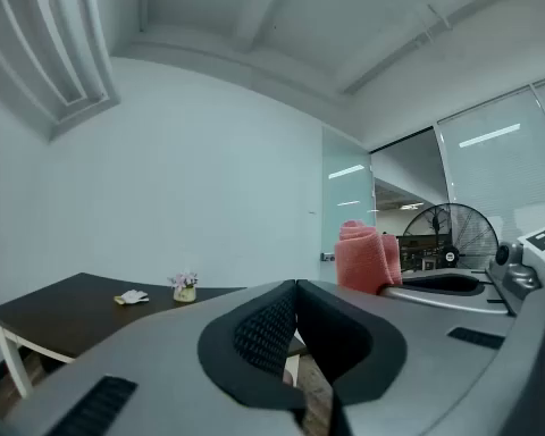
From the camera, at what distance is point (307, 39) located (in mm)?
1679

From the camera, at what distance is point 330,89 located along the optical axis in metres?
2.323

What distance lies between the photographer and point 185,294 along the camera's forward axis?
0.970 metres

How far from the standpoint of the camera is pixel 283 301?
0.099m

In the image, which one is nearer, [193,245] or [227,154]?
[193,245]

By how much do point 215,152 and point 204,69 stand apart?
3.717 feet

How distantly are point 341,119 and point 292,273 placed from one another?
7.679 ft

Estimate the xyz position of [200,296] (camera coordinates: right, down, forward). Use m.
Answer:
(-0.474, 0.515, 1.071)

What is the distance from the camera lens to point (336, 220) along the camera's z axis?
1.849 m

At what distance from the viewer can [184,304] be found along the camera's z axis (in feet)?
2.966

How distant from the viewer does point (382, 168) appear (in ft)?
7.585

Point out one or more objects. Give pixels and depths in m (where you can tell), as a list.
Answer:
- cloth [367,254]: 0.124 m
- black fan [453,240]

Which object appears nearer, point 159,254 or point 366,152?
point 159,254

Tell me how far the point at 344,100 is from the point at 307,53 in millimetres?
1024

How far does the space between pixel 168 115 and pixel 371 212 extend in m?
2.559

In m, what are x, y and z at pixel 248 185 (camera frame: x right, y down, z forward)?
(-0.217, -0.282, 1.497)

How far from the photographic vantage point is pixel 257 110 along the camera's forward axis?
1.589m

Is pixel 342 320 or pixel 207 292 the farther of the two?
pixel 207 292
